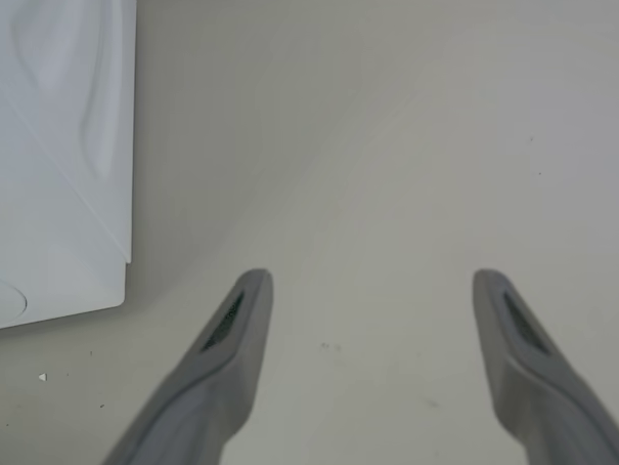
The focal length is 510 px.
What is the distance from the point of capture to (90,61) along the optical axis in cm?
49.5

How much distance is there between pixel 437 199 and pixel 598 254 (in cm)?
16.6

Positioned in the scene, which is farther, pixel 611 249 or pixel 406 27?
pixel 406 27

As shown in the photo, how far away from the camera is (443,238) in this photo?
1.614 feet

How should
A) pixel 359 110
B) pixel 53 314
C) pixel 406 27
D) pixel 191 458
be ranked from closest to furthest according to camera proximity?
pixel 191 458 < pixel 53 314 < pixel 359 110 < pixel 406 27

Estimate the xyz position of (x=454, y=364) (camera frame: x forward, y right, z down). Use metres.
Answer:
(0.421, 0.125, 0.113)

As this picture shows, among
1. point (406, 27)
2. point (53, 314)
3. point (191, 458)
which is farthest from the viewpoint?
point (406, 27)

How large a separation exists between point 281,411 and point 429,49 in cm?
48.2

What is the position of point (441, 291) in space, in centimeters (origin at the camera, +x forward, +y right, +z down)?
(46.0, 12.4, 5.5)

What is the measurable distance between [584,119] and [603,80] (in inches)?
3.09

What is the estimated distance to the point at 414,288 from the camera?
465mm

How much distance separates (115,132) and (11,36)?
0.594 ft

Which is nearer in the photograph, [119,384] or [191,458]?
[191,458]

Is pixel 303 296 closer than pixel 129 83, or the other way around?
pixel 303 296

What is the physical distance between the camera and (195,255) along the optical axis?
508 mm

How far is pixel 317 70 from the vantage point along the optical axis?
0.644 m

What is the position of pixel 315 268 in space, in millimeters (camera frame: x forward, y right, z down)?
(487, 7, 35)

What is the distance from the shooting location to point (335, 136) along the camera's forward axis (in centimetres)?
57.9

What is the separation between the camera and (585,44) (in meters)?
0.631

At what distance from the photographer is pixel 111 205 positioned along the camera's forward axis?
1.518 feet

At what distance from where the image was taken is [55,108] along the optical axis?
38.7cm

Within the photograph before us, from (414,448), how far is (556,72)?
486 mm

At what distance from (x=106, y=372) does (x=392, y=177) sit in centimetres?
33.1
